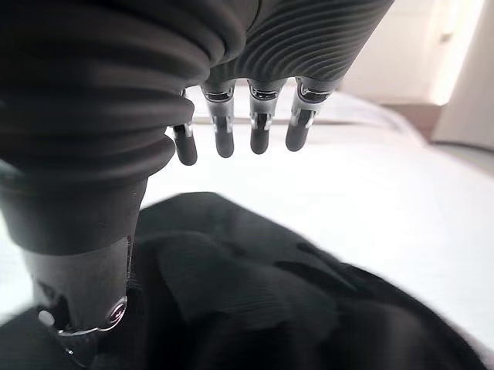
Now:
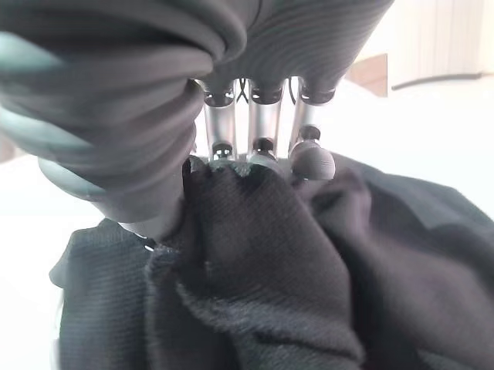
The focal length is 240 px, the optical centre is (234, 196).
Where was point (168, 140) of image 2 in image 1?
moved
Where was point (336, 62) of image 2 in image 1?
on the gripper
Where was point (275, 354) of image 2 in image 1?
out of view
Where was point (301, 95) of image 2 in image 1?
on the gripper
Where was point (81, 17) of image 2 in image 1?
on the gripper
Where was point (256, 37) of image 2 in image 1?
on the gripper
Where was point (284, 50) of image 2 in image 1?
on the gripper
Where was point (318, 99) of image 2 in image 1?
on the gripper
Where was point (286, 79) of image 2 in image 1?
on the gripper
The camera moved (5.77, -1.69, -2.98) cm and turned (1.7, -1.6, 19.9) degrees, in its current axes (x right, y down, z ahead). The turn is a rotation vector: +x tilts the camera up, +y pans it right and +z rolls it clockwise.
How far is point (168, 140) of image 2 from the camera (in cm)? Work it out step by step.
Same point in image 1: it moved, so can't triangulate
Depth by eye ≈ 6.8 cm
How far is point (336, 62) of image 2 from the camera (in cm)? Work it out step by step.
Same point in image 1: it moves with the camera, so can't triangulate
Depth by eye ≈ 8.6 cm
